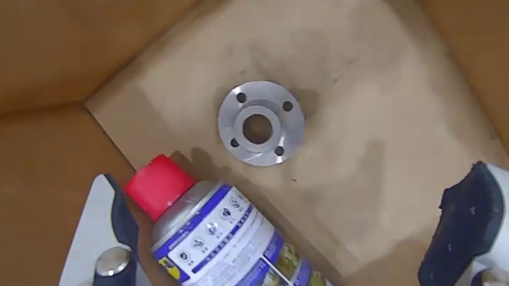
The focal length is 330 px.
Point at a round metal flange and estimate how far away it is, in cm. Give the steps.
Pixel: (262, 123)
Opposite edges: (218, 123), (304, 123)
Span in the image = 304 - 218 = 86 px
True span ≈ 5.6 cm
Depth = focal length · true span / span in the image = 330 · 5.6 / 86 = 21.5 cm
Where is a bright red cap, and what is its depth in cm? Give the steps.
Pixel: (161, 181)
Opposite edges: (138, 204), (178, 166)
Span in the image = √((178 - 138)² + (204 - 166)²) = 55 px
True span ≈ 3.2 cm
Depth = focal length · true span / span in the image = 330 · 3.2 / 55 = 19.2 cm
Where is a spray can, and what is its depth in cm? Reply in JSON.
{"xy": [216, 244], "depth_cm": 17.6}
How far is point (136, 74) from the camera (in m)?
0.22
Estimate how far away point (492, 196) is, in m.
0.08
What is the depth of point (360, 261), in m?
0.24
